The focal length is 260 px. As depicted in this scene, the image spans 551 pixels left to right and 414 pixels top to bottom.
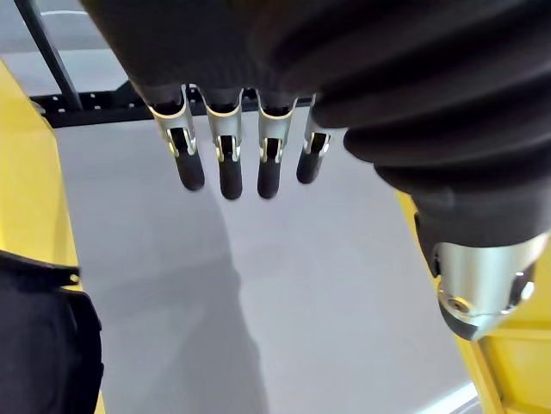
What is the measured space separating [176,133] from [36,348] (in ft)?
0.655

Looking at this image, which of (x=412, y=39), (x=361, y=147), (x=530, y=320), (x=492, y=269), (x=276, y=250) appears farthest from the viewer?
(x=276, y=250)

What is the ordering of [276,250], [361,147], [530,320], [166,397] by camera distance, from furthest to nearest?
1. [276,250]
2. [166,397]
3. [530,320]
4. [361,147]

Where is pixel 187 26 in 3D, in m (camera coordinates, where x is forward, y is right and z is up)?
(0.064, -0.023, 0.047)

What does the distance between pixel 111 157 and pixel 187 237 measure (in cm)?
28.5

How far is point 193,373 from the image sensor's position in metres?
0.588

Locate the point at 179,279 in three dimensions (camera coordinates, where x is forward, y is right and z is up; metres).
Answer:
(0.635, -0.247, -0.155)

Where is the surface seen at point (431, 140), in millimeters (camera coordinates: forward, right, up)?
(77, 45, 23)

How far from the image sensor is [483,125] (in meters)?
0.073

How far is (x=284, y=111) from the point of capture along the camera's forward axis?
15.1 cm

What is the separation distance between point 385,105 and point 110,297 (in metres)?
0.676

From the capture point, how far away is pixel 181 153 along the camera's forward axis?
15.8 centimetres

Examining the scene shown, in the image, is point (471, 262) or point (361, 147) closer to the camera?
point (361, 147)

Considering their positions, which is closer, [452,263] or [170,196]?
[452,263]

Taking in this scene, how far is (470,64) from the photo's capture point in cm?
6.4

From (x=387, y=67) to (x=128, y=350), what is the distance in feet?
2.253

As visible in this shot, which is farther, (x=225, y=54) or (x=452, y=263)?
(x=452, y=263)

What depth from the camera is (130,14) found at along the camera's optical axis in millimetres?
65

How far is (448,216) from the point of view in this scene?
0.119 m

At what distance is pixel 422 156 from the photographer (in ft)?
0.280

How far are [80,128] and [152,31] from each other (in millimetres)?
793

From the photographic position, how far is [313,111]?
0.097m
